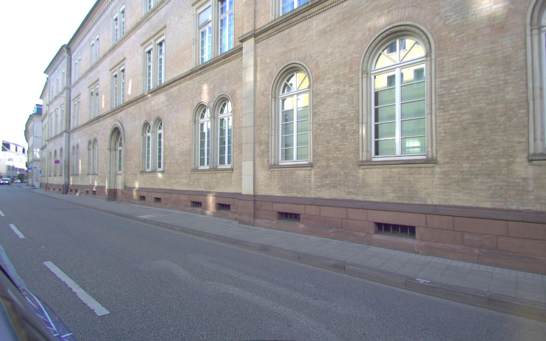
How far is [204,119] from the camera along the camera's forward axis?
1184 cm

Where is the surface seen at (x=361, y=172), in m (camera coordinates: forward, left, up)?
(6.48, -2.11, -0.08)

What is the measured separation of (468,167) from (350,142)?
2373mm

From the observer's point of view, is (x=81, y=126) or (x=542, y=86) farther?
(x=81, y=126)

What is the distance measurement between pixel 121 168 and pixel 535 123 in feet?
66.7

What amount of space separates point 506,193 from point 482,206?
386mm

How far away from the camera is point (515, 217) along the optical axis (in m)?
4.56

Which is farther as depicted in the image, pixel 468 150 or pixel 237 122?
pixel 237 122

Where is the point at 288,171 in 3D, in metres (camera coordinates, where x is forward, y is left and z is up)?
(7.93, -0.56, -0.06)

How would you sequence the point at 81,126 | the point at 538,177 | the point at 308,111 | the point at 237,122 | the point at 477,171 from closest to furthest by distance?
the point at 538,177 → the point at 477,171 → the point at 308,111 → the point at 237,122 → the point at 81,126

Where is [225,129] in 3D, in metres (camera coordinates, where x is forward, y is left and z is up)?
(10.82, 1.64, 1.47)

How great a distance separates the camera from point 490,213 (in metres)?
4.78

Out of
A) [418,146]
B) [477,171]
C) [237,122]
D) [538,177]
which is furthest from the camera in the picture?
[237,122]

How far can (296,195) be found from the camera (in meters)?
7.70

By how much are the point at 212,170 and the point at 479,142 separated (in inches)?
328

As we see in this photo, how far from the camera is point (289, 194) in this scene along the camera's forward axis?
7913mm

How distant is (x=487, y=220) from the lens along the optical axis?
15.7 feet

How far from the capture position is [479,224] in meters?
4.85

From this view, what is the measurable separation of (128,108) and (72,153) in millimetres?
14291

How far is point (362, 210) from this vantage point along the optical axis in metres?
6.30

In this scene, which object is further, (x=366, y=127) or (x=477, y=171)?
(x=366, y=127)

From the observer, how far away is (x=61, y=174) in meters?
29.2

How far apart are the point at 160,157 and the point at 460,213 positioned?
513 inches
